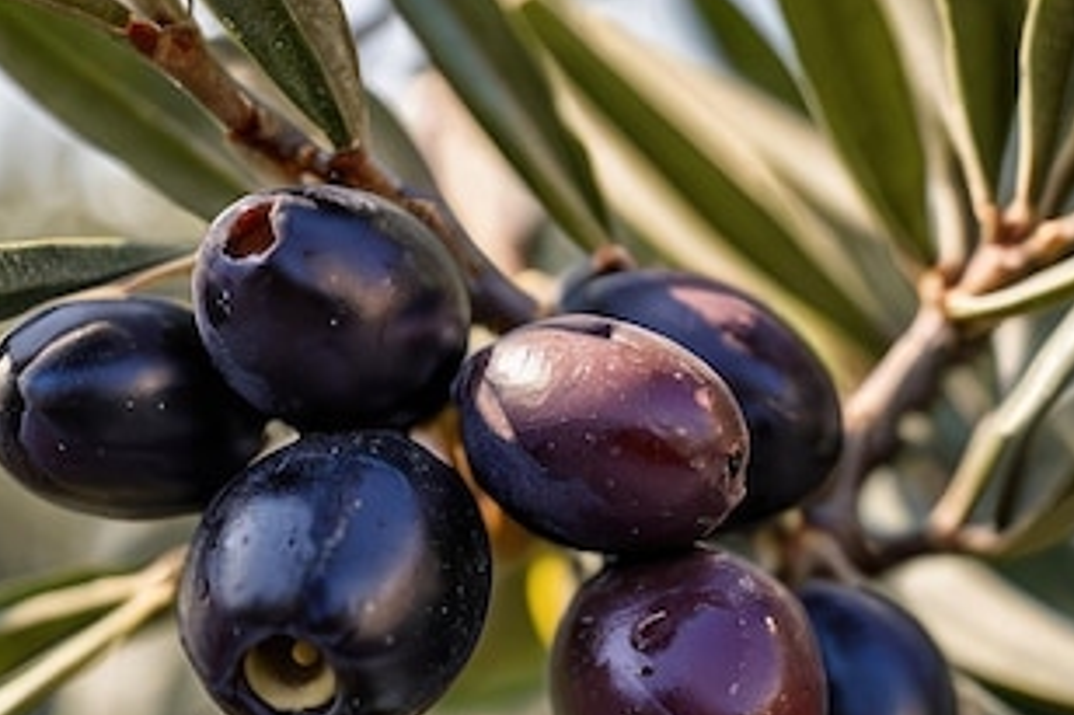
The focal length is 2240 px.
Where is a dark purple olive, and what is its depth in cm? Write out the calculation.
Position in the image: (336, 587)
Edge pixels: (228, 713), (441, 462)
Span in the image = sqrt((441 - 228)^2 + (713 - 462)^2) = 329 px
Actual span: about 1.9 cm
Distance = focal length * actual span / span in the image = 2240 * 1.9 / 329 = 12.9 cm
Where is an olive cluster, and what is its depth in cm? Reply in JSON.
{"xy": [413, 563], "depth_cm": 12.8}
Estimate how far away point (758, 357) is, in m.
0.145
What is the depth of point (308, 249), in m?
0.130
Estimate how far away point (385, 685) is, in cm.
12.9
